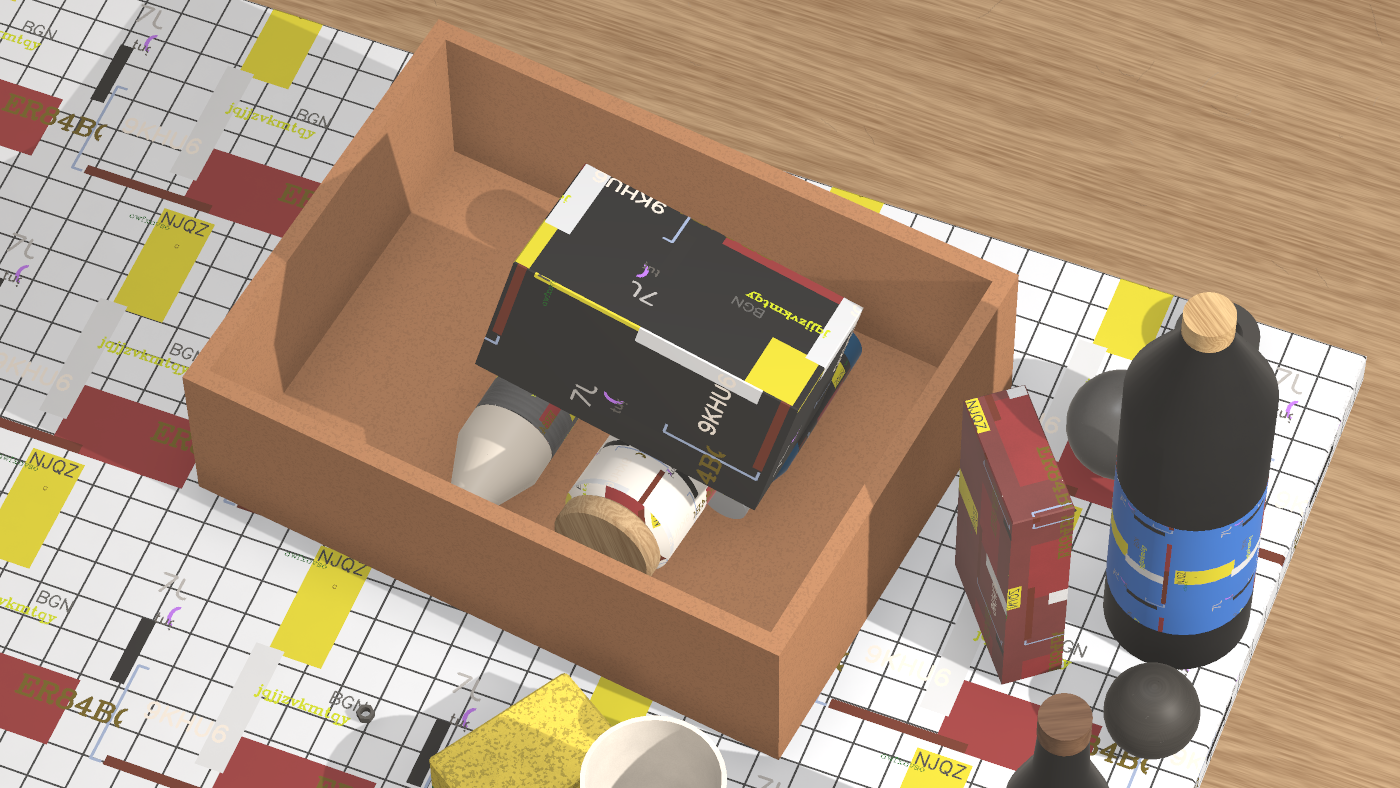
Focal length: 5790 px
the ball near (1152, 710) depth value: 3.36 m
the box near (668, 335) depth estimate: 3.32 m
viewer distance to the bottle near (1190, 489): 3.27 m
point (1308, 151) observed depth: 4.66 m
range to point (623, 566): 3.34 m
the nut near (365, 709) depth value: 3.42 m
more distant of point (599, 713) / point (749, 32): Point (749, 32)
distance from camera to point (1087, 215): 4.63 m
